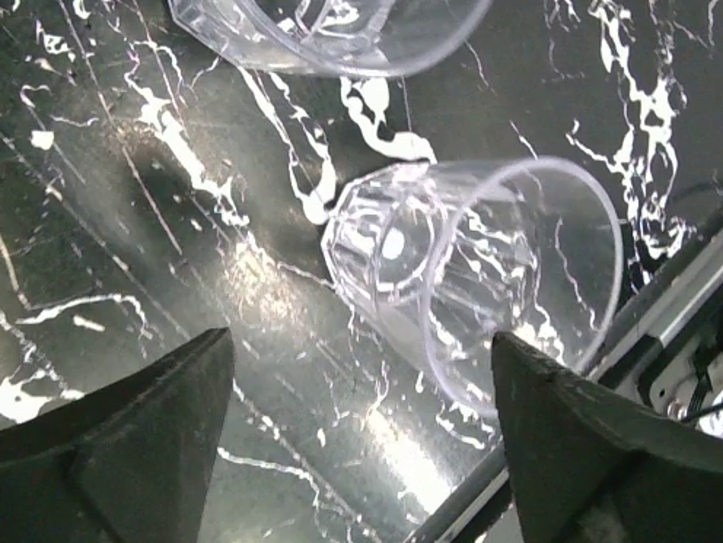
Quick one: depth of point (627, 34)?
12 inches.
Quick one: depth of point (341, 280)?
10 inches.
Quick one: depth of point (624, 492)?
3 inches.
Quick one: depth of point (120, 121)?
8 inches.
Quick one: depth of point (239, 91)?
8 inches.
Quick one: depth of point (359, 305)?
10 inches.
